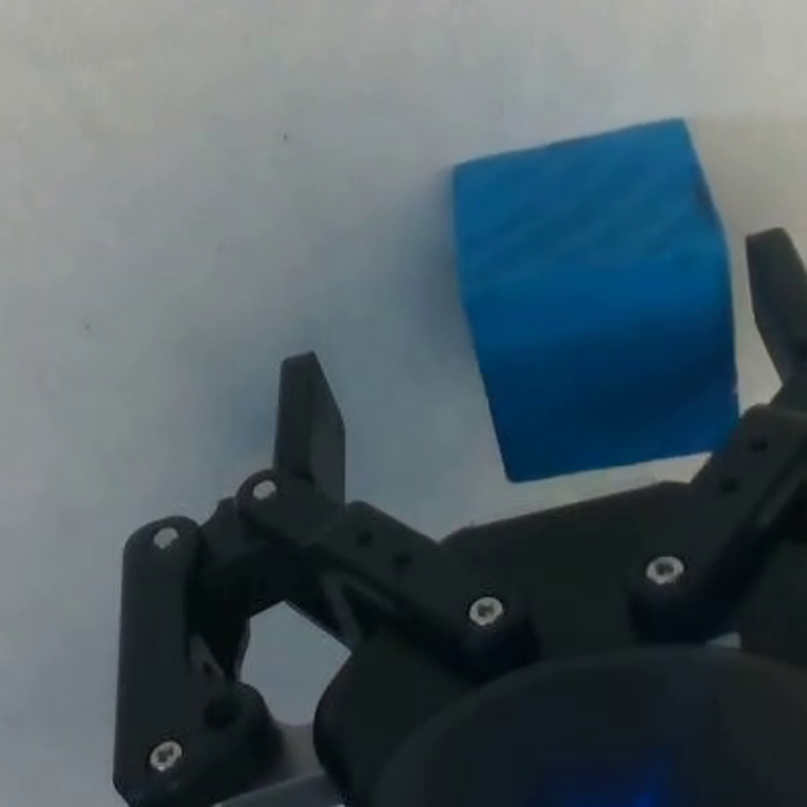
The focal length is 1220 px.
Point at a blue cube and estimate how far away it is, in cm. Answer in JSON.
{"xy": [592, 253], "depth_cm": 22.6}
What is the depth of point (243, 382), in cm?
30.3
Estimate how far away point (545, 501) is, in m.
0.326
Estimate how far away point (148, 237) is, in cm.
27.7
